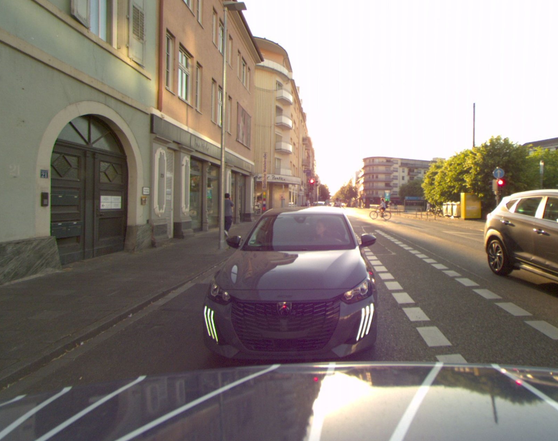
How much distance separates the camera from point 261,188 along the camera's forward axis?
39304 millimetres

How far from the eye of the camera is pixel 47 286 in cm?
644

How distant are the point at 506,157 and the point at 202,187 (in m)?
22.8

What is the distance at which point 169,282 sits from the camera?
6.70 meters

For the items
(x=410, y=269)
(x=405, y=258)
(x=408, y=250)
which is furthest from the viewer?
(x=408, y=250)

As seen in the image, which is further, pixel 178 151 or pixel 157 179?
pixel 178 151

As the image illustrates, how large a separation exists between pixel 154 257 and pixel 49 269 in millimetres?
2781

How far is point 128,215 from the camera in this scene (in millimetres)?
9256

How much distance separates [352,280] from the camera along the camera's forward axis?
3.07 m

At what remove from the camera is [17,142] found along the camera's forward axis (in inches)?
237

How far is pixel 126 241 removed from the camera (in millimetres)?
9178

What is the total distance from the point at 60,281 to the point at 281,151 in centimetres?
3323

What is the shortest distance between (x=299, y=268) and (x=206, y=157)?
36.7 feet

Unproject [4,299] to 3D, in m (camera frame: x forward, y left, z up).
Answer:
(5.64, 4.01, -1.17)

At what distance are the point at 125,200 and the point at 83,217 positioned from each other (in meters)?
1.45

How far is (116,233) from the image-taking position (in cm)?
904

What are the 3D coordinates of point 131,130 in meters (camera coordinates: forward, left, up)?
(8.88, 3.68, 2.36)

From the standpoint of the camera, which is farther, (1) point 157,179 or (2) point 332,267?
(1) point 157,179

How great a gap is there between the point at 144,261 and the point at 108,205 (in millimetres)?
1636

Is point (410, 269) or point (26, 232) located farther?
point (410, 269)

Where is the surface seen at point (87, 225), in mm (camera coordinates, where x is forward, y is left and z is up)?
(7994, 4161, -75)

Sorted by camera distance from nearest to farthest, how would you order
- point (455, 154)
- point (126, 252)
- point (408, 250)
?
point (126, 252), point (408, 250), point (455, 154)

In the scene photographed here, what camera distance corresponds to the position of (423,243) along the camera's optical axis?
11.3 meters
